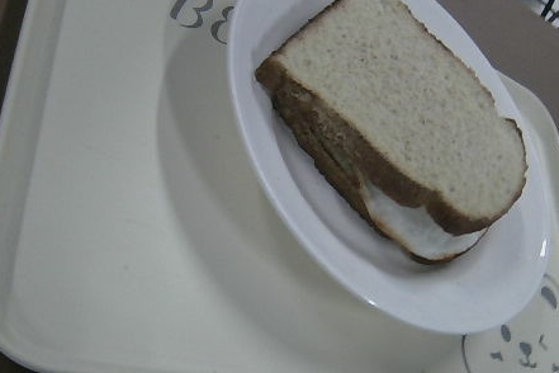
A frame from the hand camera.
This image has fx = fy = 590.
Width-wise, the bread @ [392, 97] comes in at 0.130 metres.
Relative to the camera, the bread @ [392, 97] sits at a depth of 0.283 metres.
